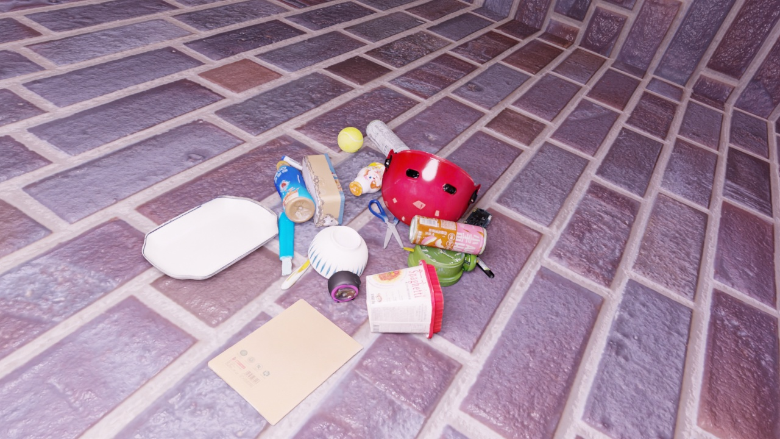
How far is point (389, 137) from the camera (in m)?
1.44
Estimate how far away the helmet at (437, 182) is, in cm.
117.7
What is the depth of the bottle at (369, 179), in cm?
130.5
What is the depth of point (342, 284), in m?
1.00
